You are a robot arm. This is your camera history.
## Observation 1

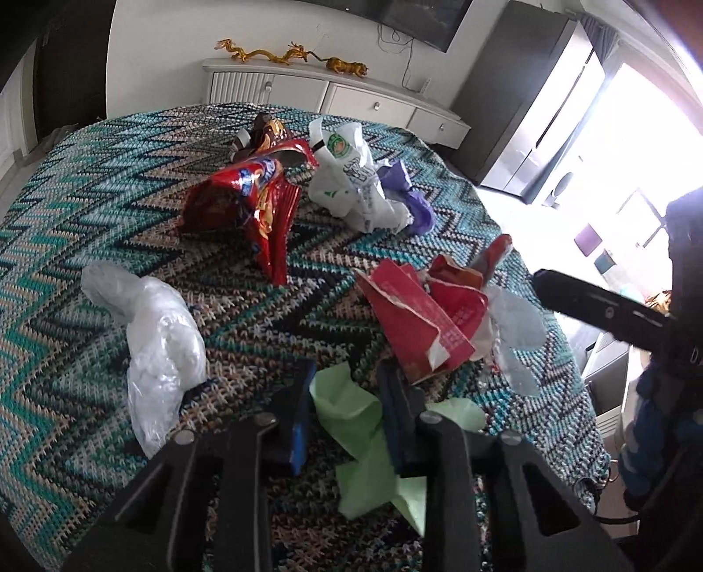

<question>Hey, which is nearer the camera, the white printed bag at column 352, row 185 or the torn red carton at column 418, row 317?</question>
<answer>the torn red carton</answer>
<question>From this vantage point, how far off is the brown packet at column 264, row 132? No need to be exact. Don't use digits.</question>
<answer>one hundred ninety-six millimetres</answer>
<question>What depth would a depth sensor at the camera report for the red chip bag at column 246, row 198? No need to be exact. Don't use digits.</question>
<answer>one hundred millimetres</answer>
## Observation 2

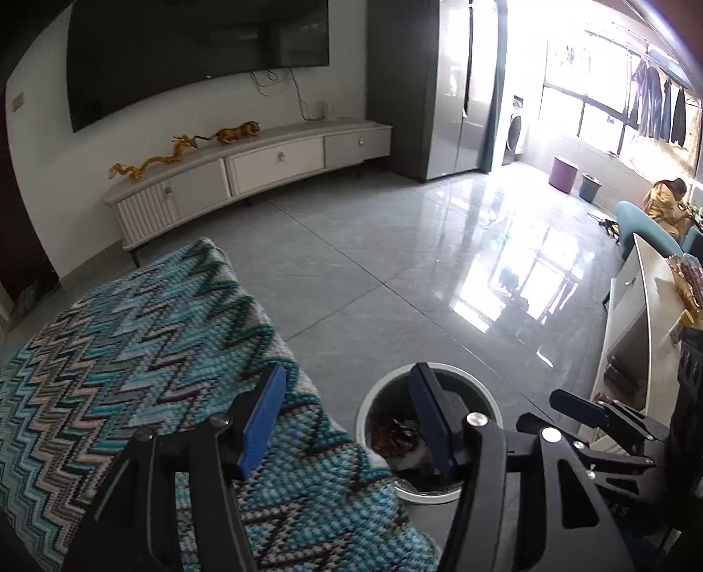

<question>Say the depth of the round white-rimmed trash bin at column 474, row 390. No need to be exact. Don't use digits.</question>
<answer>four hundred thirty millimetres</answer>
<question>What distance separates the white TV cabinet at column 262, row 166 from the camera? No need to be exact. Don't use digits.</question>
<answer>one thousand two hundred eighty-seven millimetres</answer>
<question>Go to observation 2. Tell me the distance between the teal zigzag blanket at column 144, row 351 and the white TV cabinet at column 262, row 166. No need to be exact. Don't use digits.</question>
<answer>one thousand three hundred twenty-seven millimetres</answer>
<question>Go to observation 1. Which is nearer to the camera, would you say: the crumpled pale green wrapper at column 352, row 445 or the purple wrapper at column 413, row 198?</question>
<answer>the crumpled pale green wrapper</answer>
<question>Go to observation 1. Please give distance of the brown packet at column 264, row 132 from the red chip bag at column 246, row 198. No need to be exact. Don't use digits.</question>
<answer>one hundred forty-three millimetres</answer>
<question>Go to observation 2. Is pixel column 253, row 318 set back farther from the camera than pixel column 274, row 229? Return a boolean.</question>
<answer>false</answer>
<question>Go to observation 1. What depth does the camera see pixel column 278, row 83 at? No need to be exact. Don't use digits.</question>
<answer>nine hundred sixty-four millimetres</answer>
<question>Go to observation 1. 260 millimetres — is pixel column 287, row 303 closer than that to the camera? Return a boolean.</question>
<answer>true</answer>
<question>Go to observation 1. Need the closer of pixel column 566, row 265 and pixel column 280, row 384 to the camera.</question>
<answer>pixel column 280, row 384</answer>
